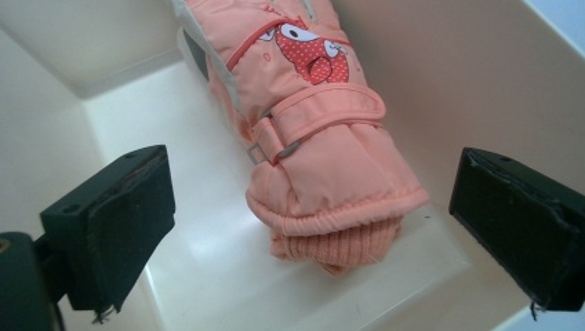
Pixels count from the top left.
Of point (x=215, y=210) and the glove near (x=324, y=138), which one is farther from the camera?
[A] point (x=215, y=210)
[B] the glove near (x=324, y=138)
[A]
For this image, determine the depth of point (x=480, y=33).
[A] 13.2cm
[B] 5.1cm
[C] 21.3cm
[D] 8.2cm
[A]
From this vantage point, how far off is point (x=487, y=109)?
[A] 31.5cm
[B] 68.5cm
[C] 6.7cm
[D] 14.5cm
[D]
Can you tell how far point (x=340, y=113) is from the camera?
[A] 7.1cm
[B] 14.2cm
[B]
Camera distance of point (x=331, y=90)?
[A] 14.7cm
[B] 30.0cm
[A]
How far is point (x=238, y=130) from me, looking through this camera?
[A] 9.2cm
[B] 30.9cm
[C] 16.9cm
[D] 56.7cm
[C]
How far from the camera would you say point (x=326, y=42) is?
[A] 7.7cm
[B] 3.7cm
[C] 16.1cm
[C]
